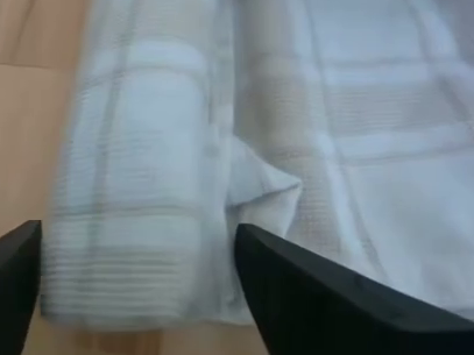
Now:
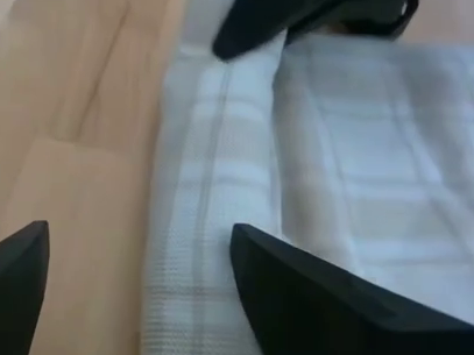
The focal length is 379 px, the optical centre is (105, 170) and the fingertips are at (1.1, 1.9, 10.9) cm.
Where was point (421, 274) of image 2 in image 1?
[414, 168]
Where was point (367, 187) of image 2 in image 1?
[353, 72]
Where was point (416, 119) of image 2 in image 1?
out of view
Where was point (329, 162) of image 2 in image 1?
[303, 45]
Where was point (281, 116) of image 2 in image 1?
out of view
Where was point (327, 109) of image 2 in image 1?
out of view
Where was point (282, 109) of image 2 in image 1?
out of view
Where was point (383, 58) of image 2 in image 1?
out of view
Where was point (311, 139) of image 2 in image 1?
[281, 18]
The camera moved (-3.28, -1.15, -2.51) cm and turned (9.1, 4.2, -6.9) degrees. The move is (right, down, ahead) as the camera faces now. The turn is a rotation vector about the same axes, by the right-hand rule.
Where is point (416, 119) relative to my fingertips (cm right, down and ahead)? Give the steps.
Match in image 1: out of view, so can't triangulate
Depth ≈ 18.6 cm
Right of the camera ≈ 15.5 cm
Down from the camera ≈ -2.5 cm
Offset = (right, down, depth) - fingertips = (15.5, -2.5, 18.6) - (1.1, 1.9, 10.9) = (14.4, -4.4, 7.7) cm
Would the fingertips close on that exact spot? no
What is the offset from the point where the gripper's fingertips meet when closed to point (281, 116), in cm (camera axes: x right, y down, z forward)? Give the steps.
Match in image 1: out of view, so can't triangulate
Depth ≈ 18.4 cm
Right of the camera = (x - centre x) × depth / focal length = (281 - 105) × 18.4 / 379 = 8.5 cm
Down from the camera = (y - centre y) × depth / focal length = (116 - 170) × 18.4 / 379 = -2.6 cm
Offset = (right, down, depth) - fingertips = (8.5, -2.6, 18.4) - (1.1, 1.9, 10.9) = (7.4, -4.5, 7.5) cm
Would the fingertips close on that exact spot? no
